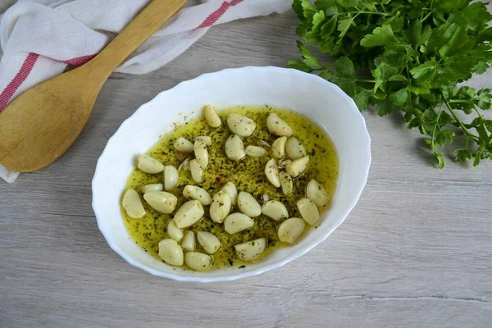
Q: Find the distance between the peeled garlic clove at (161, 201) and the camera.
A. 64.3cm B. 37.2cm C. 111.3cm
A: A. 64.3cm
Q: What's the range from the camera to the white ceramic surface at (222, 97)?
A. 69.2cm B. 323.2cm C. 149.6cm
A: A. 69.2cm
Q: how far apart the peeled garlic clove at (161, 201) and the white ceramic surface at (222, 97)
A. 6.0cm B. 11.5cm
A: B. 11.5cm
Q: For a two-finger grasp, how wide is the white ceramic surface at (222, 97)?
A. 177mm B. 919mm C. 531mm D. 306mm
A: A. 177mm
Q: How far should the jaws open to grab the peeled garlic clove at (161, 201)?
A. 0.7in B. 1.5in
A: A. 0.7in
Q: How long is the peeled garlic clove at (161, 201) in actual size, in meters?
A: 0.028m
